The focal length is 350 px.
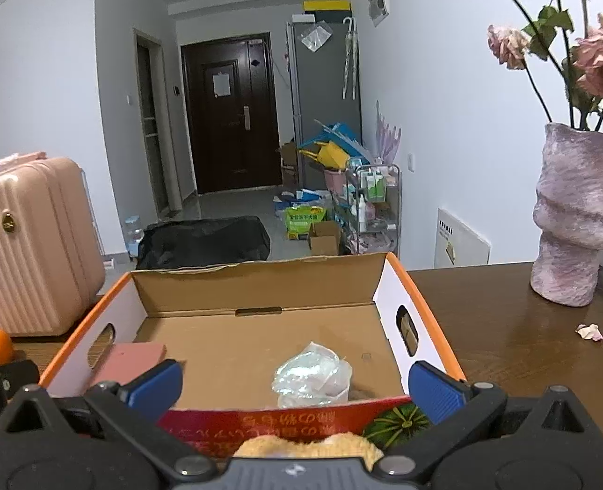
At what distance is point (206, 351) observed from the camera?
361mm

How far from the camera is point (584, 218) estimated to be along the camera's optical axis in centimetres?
32.4

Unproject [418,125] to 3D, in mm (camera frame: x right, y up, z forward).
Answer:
(551, 575, 1526)

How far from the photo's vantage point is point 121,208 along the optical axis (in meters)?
2.57

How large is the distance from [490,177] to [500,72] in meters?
0.33

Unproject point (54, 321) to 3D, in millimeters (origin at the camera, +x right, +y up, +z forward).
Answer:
(-321, -91, 363)

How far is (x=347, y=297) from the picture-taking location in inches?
16.65

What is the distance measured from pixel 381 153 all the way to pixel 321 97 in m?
0.82

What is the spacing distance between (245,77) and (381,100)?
8.861 ft

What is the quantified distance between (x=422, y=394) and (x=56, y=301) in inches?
17.00

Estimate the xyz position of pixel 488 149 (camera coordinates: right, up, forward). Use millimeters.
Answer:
(576, 310, 943)

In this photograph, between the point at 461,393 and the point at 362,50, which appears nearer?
the point at 461,393

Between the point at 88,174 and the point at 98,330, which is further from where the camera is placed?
the point at 88,174

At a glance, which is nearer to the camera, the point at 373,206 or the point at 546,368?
the point at 546,368

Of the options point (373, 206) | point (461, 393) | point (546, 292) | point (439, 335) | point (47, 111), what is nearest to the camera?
point (461, 393)

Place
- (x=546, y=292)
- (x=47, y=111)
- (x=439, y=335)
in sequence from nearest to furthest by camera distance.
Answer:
1. (x=439, y=335)
2. (x=546, y=292)
3. (x=47, y=111)

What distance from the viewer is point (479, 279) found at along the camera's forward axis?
18.51 inches

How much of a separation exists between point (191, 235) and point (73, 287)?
81.0 cm

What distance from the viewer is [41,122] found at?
6.926 ft

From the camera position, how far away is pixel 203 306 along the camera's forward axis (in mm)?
425

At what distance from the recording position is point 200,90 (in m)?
4.16

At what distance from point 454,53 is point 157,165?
3303 millimetres

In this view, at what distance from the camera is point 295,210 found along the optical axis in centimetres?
262.6
